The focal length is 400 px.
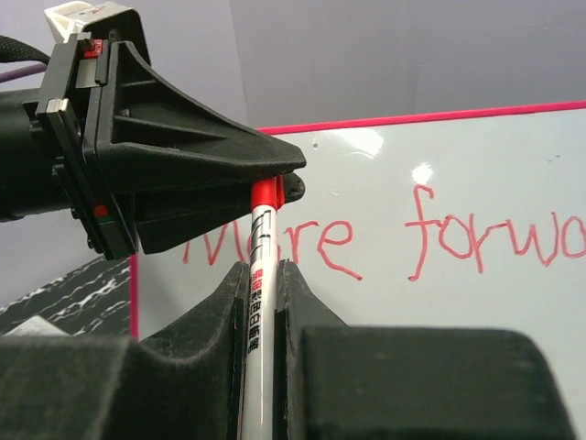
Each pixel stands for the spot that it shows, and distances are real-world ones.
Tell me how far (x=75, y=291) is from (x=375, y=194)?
0.508 metres

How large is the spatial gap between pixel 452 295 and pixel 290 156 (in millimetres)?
168

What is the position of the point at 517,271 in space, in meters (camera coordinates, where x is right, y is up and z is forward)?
(0.152, -0.035, 0.270)

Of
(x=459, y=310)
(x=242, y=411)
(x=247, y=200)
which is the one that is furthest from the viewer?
(x=459, y=310)

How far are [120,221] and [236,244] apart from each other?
131mm

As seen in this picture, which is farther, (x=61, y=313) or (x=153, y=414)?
(x=61, y=313)

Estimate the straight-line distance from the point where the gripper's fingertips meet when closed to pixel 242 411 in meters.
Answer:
0.056

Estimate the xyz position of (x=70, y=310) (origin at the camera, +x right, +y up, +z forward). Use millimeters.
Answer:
(-316, -128, 552)

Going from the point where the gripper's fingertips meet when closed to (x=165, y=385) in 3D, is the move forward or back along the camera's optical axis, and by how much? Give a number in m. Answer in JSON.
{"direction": "back", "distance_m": 0.103}

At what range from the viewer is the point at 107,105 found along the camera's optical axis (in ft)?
0.516

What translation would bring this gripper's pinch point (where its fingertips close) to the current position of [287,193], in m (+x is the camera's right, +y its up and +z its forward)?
(0.008, 0.031, 0.032)

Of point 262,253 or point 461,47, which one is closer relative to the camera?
point 262,253

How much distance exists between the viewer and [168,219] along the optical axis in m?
0.174

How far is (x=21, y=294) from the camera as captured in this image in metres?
0.638

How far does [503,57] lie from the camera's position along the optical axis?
54.8 cm

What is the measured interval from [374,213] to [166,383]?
9.84 inches

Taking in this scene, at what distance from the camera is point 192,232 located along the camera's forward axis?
0.182 m

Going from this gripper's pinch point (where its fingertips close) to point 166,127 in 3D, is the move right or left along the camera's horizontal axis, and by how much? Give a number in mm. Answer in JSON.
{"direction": "left", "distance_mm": 43}

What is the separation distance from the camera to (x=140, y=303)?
0.288 metres

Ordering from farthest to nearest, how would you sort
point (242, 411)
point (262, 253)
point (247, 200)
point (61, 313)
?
1. point (61, 313)
2. point (247, 200)
3. point (262, 253)
4. point (242, 411)

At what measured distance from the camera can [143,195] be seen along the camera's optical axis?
0.565ft

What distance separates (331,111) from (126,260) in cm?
46.2

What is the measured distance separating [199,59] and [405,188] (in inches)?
25.29

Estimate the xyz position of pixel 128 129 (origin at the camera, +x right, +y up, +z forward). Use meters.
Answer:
(-0.067, 0.037, 0.160)

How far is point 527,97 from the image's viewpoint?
0.550m

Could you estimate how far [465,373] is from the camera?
0.103ft

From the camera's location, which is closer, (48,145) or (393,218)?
(48,145)
